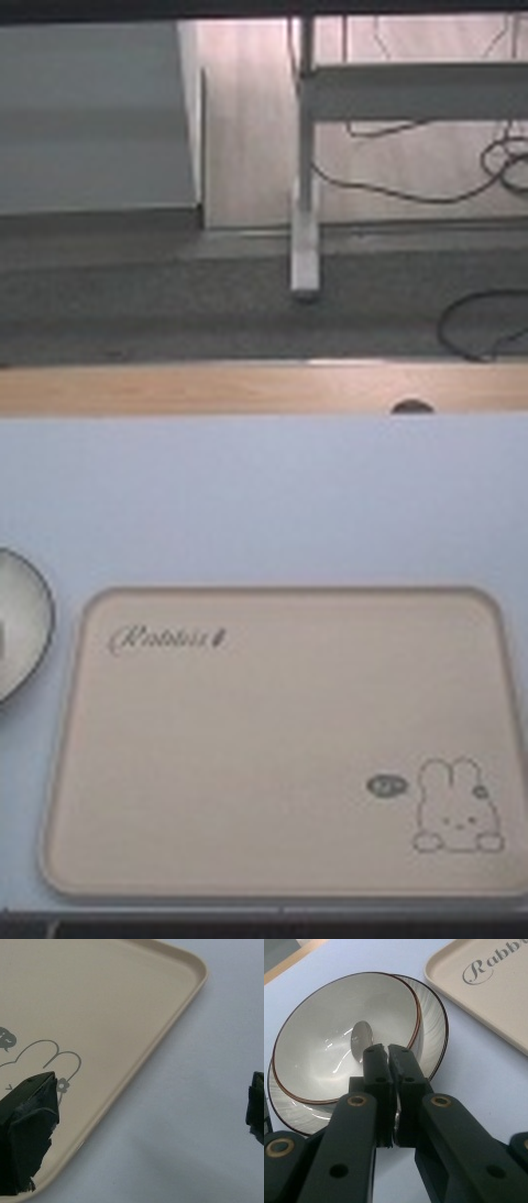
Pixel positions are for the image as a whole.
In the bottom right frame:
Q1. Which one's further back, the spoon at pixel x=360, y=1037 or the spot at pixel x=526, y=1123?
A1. The more distant is the spoon at pixel x=360, y=1037.

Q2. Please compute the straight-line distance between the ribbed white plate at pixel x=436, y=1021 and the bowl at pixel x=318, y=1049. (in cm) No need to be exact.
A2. ~11 centimeters

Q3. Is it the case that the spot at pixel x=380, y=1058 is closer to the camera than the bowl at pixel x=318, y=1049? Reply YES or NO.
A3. YES.

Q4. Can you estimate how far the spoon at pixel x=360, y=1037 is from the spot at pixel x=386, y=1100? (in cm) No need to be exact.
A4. Around 12 centimeters, point to point.

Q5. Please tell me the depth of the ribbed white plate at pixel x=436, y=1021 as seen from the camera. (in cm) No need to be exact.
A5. Depth: 21 centimeters.

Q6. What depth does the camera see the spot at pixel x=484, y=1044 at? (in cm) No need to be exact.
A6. That's 22 centimeters.

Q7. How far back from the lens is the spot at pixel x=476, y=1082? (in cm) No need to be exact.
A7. Somewhere near 20 centimeters.

